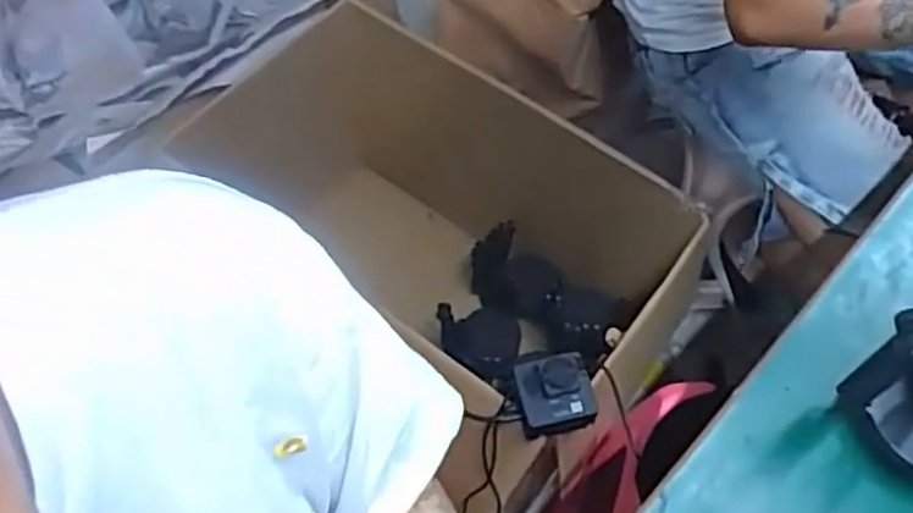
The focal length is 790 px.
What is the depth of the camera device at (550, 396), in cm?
83.4
